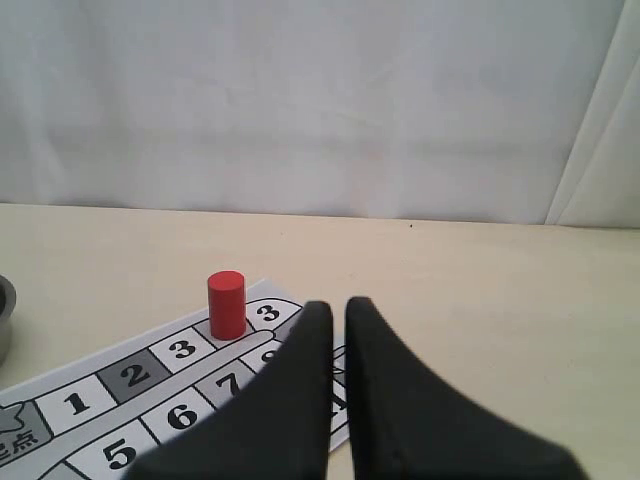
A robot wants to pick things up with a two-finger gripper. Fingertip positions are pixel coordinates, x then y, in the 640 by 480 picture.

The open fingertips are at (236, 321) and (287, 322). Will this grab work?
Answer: No

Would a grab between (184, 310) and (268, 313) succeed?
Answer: Yes

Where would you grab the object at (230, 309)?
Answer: [[197, 310], [256, 306]]

